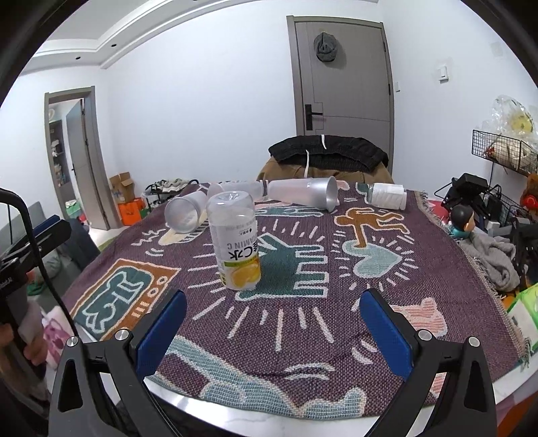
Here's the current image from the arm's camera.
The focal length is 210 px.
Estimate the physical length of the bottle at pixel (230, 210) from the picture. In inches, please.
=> 5 inches
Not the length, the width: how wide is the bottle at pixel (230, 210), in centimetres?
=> 6 centimetres
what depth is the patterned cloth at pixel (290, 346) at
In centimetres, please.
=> 20 centimetres
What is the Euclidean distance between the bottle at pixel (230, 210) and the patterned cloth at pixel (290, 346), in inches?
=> 7 inches
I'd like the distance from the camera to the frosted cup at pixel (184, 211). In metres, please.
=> 0.43 metres
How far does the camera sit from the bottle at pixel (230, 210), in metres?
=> 0.24 metres
